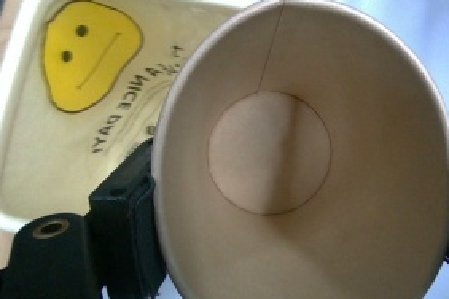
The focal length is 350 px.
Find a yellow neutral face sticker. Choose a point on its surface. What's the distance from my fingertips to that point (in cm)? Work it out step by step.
Where the fingertips would meet: pixel (300, 163), depth ~ 11.2 cm
Yellow neutral face sticker: pixel (94, 35), depth ~ 24.7 cm
Forward = object depth - fingertip depth = 24.7 - 11.2 = 13.5 cm
Right of the fingertips ~ -13.5 cm
Down from the fingertips ~ -8.4 cm
Distance = sqrt(forward**2 + right**2 + down**2) = sqrt(13.5**2 + (-13.5)**2 + (-8.4)**2) = 20.9 cm
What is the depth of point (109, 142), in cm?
30.4
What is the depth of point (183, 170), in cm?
9.2
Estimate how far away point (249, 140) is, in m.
0.140
